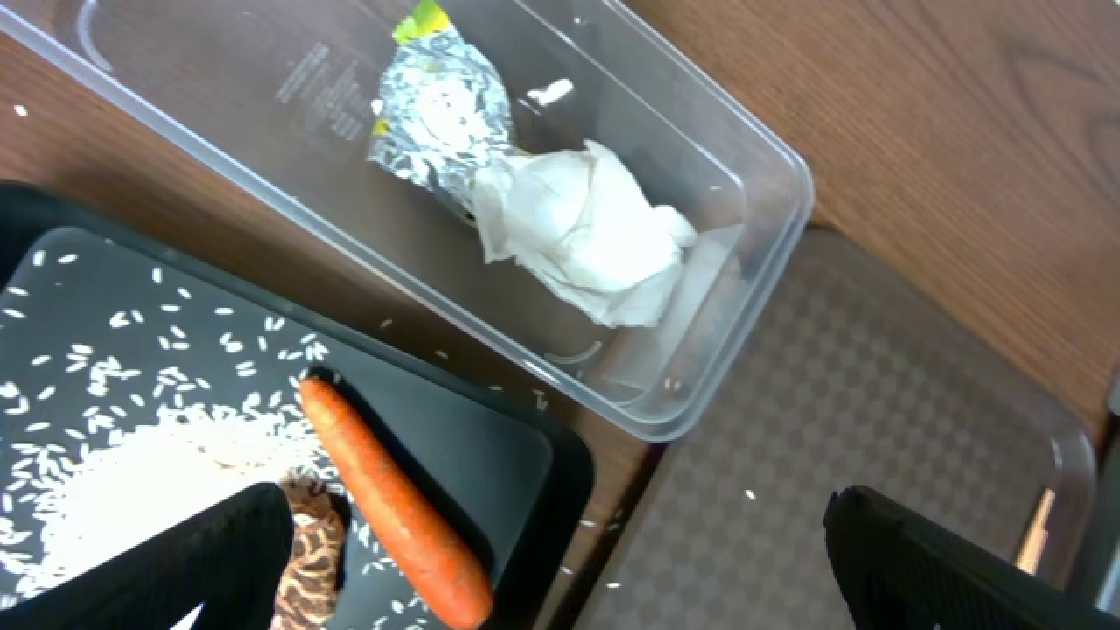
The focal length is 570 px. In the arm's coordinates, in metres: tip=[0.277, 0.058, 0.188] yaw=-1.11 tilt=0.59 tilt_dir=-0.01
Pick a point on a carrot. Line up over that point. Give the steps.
Carrot: pixel (438, 562)
Going straight down, the gripper lands at: (445, 405)
Offset right in the image ~ -0.004 m
Offset up in the image ~ -0.067 m
Image right, in the arm's axes = (cos(yaw), sin(yaw)) = (cos(-1.11), sin(-1.11)) = (0.445, -0.896)
Image up, in the arm's axes = (-sin(yaw), cos(yaw)) = (0.896, 0.445)
Move = offset right * image right + offset up * image up = -0.004 * (0.445, -0.896) + (-0.067) * (0.896, 0.445) = (-0.062, -0.026) m
Target = tip + move = (0.277, 0.058) + (-0.062, -0.026) = (0.215, 0.032) m
Distance to move = sqrt((-0.062)**2 + (-0.026)**2) = 0.067 m
Lined up already (within 0.02 m)? 0.067 >= 0.02, so no
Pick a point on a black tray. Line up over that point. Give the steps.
Black tray: pixel (499, 464)
Going straight down, the gripper lands at: (445, 405)
Offset right in the image ~ 0.028 m
Offset up in the image ~ -0.029 m
Image right, in the arm's axes = (cos(yaw), sin(yaw)) = (cos(-1.11), sin(-1.11)) = (0.445, -0.896)
Image up, in the arm's axes = (-sin(yaw), cos(yaw)) = (0.896, 0.445)
Move = offset right * image right + offset up * image up = 0.028 * (0.445, -0.896) + (-0.029) * (0.896, 0.445) = (-0.014, -0.038) m
Target = tip + move = (0.277, 0.058) + (-0.014, -0.038) = (0.263, 0.020) m
Distance to move = sqrt((-0.014)**2 + (-0.038)**2) = 0.040 m
Lined up already (within 0.02 m)? 0.040 >= 0.02, so no
